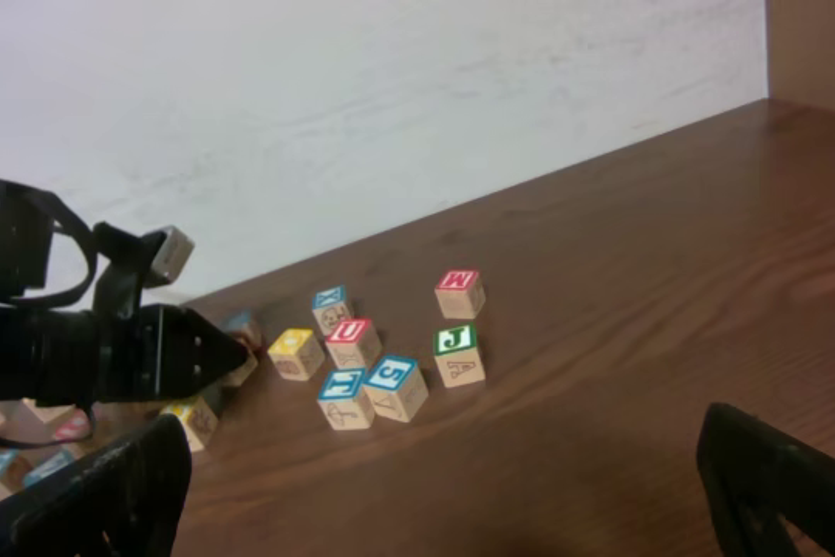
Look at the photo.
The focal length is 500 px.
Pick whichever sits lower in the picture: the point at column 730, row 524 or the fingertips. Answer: the point at column 730, row 524
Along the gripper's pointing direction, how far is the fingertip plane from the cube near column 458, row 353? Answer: 22 centimetres
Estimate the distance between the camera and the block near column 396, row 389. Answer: 33 centimetres
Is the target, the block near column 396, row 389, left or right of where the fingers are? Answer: left
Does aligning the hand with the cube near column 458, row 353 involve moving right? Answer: yep
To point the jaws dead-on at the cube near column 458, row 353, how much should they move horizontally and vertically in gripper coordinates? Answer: right 1 centimetre, then down 12 centimetres
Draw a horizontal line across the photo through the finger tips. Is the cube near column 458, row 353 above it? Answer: yep
